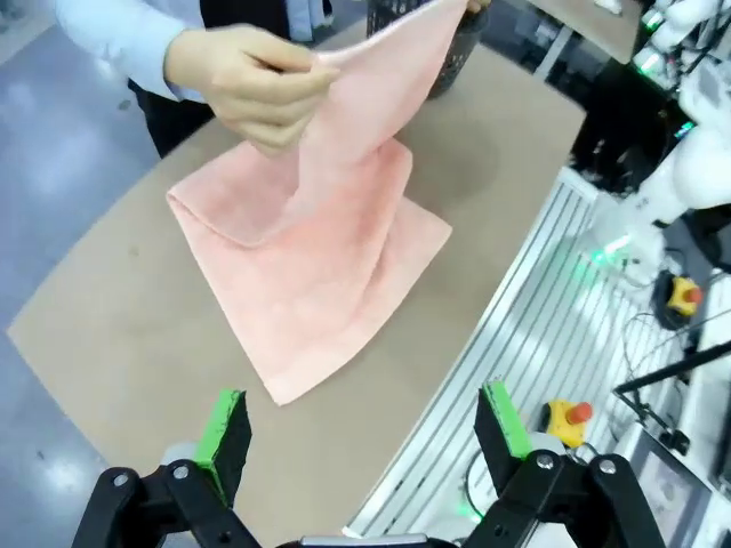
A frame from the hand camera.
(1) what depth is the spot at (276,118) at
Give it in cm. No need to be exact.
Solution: ~31 cm
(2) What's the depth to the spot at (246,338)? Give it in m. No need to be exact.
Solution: ~0.56 m
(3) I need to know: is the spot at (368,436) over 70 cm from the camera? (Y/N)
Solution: N
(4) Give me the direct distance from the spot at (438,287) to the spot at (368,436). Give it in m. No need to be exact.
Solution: ~0.25 m
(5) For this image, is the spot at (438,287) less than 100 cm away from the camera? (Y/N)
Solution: Y
